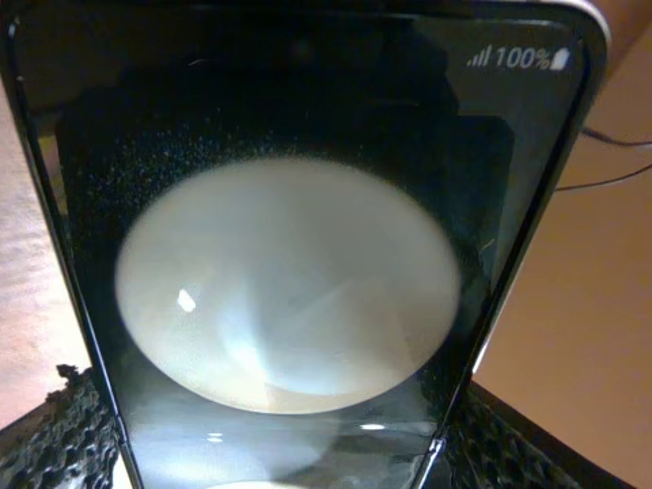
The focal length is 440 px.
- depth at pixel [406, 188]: 0.066 m
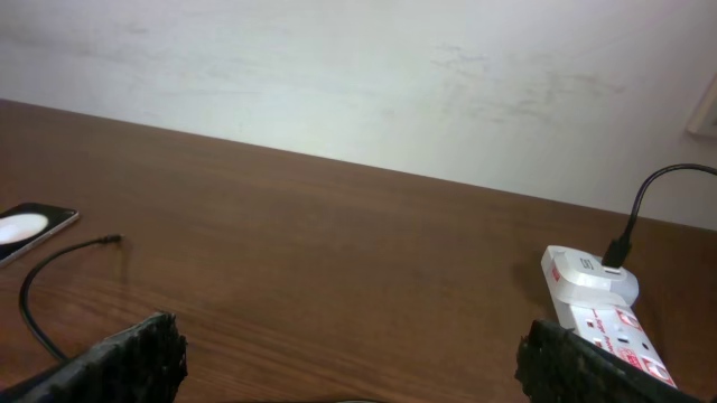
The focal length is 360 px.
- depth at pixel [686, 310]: 0.386 m
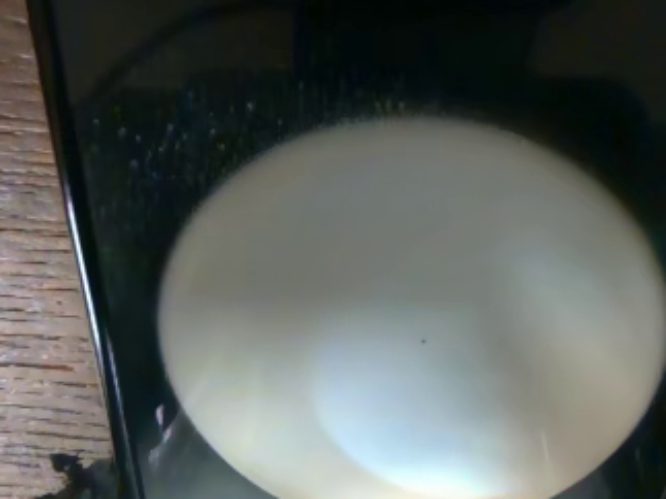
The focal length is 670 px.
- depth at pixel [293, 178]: 0.064 m
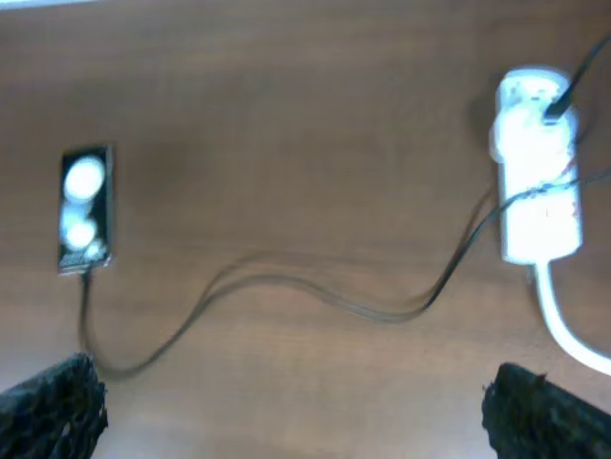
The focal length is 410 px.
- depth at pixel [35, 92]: 0.602 m
